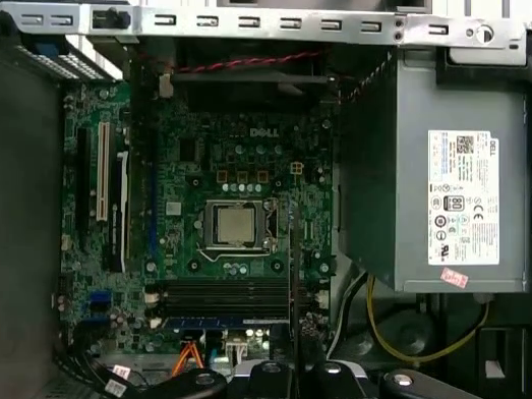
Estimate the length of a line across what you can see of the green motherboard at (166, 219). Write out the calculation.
True size ≈ 24.3 cm
Edges: (63, 216), (332, 224)
Size in pixels = √((332 - 63)² + (224 - 216)²) = 269 px
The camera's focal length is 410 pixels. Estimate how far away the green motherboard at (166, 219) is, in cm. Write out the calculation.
Distance from the camera = focal length × true size / size in pixels = 410 × 24.3 / 269 = 37.0 cm
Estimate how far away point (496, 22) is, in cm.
22.1
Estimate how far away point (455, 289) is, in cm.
23.1
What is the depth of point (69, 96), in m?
0.362
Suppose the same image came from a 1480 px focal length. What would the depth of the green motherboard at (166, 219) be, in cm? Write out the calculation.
Distance from the camera = focal length × true size / size in pixels = 1480 × 24.3 / 269 = 133.7 cm
